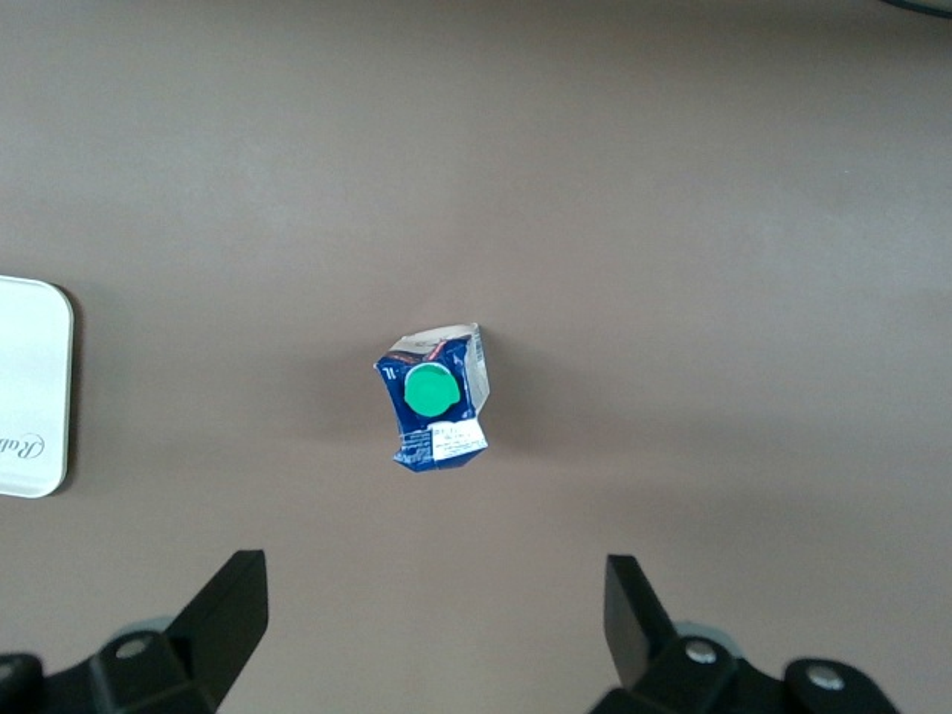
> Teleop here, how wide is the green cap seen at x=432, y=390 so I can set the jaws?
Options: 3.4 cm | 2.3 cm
3.4 cm
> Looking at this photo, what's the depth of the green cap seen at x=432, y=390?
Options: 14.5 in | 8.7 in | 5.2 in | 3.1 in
14.5 in
